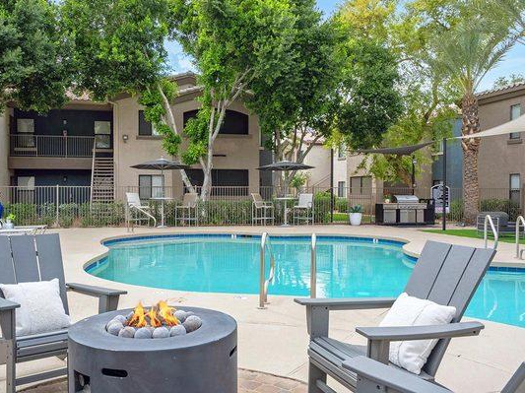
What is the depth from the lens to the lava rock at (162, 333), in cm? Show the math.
Edges: (152, 333), (170, 332)
Real span parallel to the image plane ~ 9.8 cm
Apparent span = sqrt((170 - 152)**2 + (333 - 332)**2) = 18 px
Focal length ~ 470 px
Distance from the camera = focal length * real span / apparent span = 470 * 9.8 / 18 = 255.9 cm
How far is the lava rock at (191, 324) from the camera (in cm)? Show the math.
Edges: (184, 327), (201, 318)
Real span parallel to the image plane ~ 10.6 cm
Apparent span = sqrt((201 - 184)**2 + (327 - 318)**2) = 19 px
Distance from the camera = focal length * real span / apparent span = 470 * 10.6 / 19 = 262.2 cm
